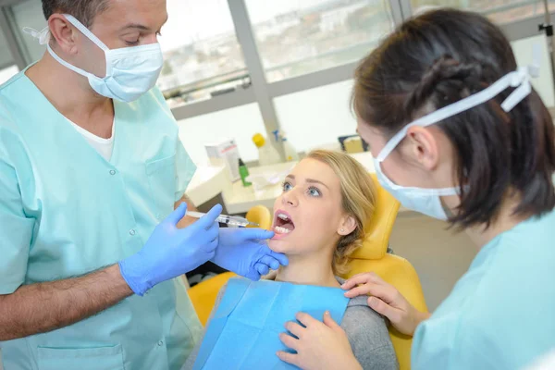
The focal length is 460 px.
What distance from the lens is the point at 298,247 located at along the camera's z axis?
4.81ft

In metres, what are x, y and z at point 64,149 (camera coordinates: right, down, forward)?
(-0.58, -0.10, 1.25)

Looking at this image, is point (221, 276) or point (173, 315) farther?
point (221, 276)

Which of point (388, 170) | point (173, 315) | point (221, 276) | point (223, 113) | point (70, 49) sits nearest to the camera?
point (388, 170)

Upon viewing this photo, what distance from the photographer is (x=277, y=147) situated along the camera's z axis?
2828 millimetres

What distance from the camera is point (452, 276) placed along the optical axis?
2.44 m

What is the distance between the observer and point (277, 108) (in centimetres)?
289

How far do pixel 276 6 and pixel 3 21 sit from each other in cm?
195

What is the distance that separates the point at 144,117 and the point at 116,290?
1.97ft

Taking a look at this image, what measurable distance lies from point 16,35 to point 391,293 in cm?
319

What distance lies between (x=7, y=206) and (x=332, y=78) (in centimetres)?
193

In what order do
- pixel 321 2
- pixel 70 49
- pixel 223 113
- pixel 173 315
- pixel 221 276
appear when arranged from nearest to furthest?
1. pixel 70 49
2. pixel 173 315
3. pixel 221 276
4. pixel 321 2
5. pixel 223 113

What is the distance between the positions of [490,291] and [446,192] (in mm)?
190

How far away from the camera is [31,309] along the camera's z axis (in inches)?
43.2

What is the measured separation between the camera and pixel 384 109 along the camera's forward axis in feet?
2.68

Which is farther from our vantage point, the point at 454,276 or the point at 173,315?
the point at 454,276

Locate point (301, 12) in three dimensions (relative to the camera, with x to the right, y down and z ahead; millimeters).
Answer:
(136, -995, 2643)

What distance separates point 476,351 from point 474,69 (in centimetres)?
45

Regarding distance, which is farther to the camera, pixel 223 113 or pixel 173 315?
pixel 223 113

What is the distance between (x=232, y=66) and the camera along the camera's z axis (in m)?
2.96

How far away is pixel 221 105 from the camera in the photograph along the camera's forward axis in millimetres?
2965

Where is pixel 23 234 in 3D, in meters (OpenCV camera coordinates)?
(-0.62, 0.12, 1.12)

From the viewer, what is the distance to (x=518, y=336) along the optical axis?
0.70 metres
